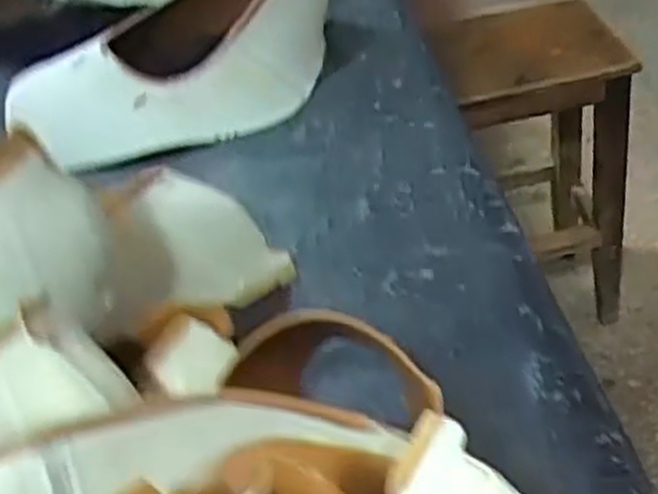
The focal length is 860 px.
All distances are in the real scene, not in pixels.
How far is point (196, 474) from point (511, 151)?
1323 millimetres

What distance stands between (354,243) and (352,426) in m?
0.191

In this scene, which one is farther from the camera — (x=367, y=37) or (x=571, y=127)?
(x=571, y=127)

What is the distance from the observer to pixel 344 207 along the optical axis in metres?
0.492

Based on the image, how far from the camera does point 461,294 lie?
431mm

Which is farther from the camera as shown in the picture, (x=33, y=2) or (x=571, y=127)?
(x=571, y=127)

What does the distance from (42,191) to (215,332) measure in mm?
80

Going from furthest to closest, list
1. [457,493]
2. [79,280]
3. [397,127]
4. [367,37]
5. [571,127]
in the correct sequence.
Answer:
[571,127]
[367,37]
[397,127]
[79,280]
[457,493]

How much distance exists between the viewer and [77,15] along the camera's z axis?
26.13 inches

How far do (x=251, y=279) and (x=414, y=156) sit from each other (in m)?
0.131

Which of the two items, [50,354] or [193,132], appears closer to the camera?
[50,354]

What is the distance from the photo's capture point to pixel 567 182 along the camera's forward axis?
1224mm

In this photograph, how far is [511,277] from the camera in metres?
0.426

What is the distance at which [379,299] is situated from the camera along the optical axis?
1.447 feet

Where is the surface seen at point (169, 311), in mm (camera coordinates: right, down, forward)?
(-58, 25, 342)

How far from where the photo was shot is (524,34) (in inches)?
37.48

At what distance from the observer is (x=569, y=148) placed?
3.799 ft

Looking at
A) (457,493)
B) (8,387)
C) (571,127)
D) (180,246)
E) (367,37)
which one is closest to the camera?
(457,493)

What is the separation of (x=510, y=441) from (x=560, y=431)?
22mm

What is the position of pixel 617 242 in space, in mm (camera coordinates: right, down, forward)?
(403, -7, 1154)

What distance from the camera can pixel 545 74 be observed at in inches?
37.57

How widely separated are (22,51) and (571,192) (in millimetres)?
757

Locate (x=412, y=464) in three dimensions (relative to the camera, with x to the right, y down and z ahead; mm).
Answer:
(26, 67, 266)
